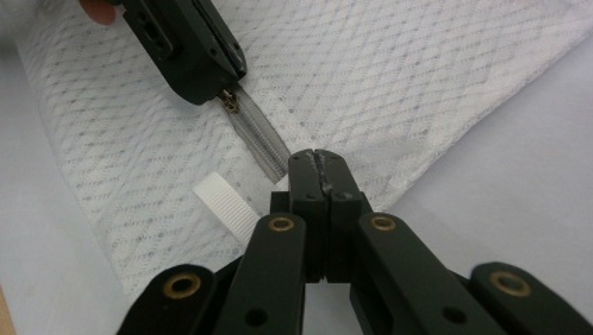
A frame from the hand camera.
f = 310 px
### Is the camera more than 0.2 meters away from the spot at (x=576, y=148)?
no

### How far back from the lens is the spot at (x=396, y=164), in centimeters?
11.0 centimeters

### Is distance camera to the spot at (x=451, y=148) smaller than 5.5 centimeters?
no

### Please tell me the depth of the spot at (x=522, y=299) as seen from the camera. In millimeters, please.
48 millimeters

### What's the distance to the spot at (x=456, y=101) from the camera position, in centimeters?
11.8 centimeters

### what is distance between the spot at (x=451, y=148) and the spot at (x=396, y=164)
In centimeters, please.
2.1 centimeters

